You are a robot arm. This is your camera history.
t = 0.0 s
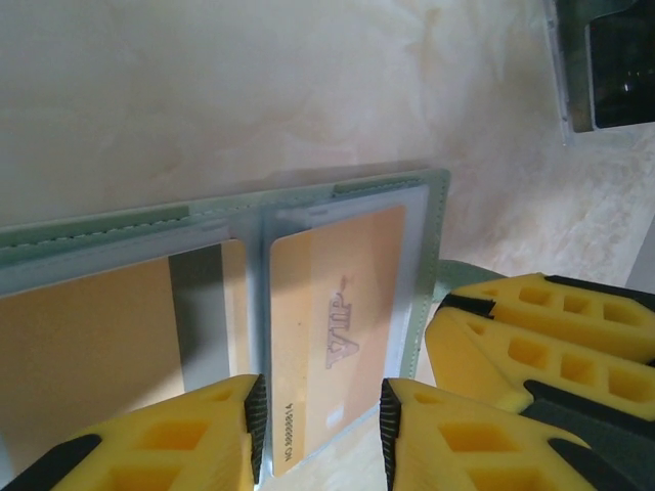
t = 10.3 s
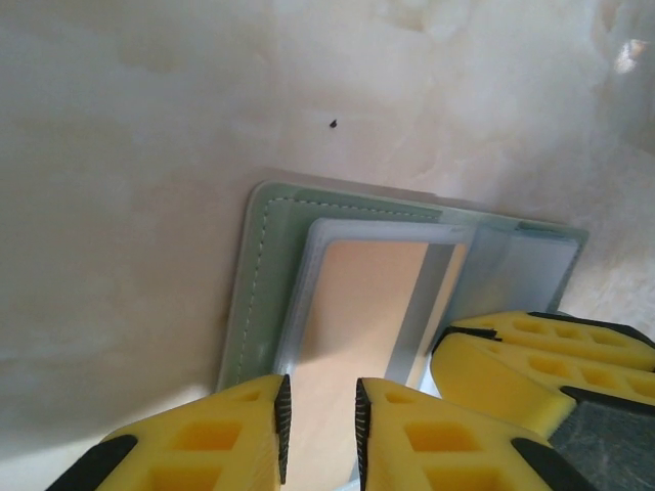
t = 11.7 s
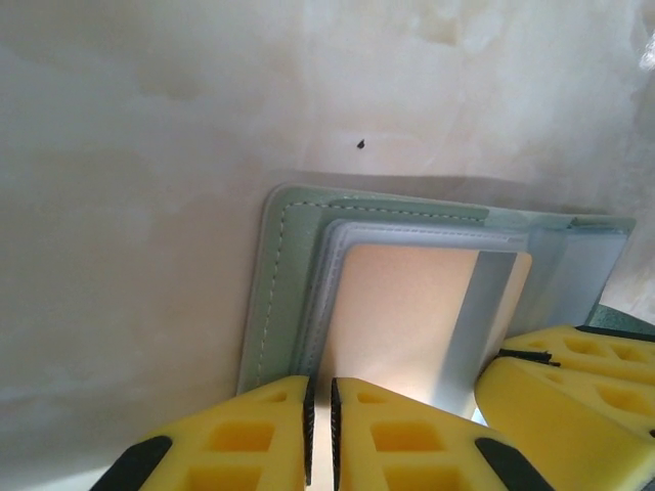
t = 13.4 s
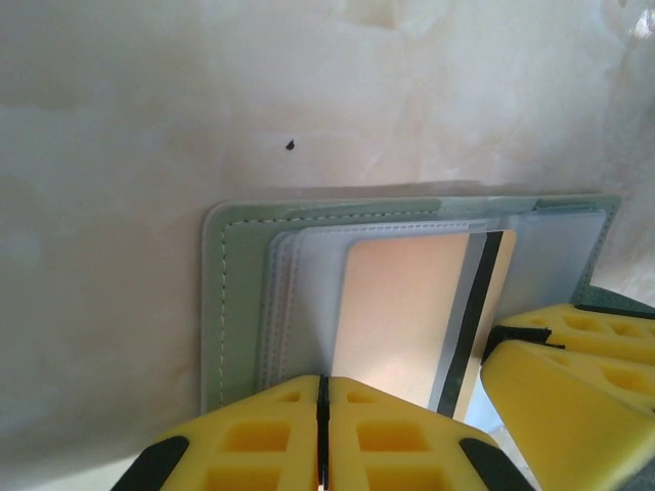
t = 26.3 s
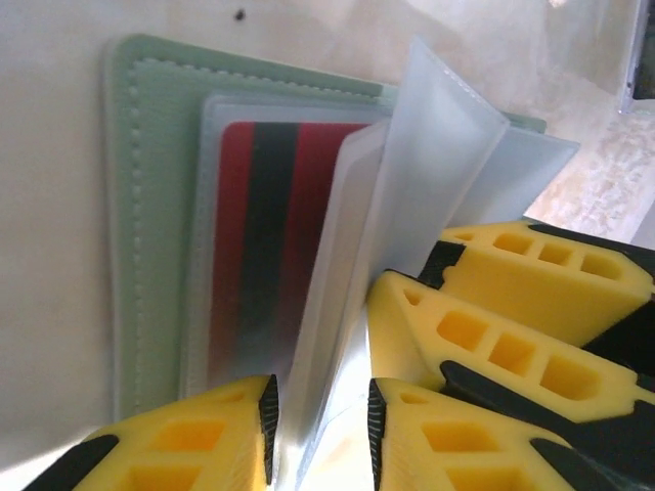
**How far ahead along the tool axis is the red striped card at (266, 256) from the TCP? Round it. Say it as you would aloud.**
One centimetre.

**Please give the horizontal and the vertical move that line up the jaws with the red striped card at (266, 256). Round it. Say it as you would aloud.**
One centimetre to the left; three centimetres up.

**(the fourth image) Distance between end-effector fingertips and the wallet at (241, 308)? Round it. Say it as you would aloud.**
Three centimetres.

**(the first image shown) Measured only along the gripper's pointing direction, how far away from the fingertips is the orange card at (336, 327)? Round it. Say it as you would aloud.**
Four centimetres.

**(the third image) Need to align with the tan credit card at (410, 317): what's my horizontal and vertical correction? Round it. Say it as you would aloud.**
Two centimetres to the right; one centimetre up.

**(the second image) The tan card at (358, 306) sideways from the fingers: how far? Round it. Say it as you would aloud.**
One centimetre to the right.

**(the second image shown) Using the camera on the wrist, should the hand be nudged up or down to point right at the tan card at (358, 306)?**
Up.

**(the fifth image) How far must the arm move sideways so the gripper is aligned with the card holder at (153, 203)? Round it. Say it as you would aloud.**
Three centimetres to the left.

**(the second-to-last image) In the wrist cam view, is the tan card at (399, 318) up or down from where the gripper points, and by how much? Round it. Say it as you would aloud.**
One centimetre up.

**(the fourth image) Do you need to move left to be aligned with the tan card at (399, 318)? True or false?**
False.

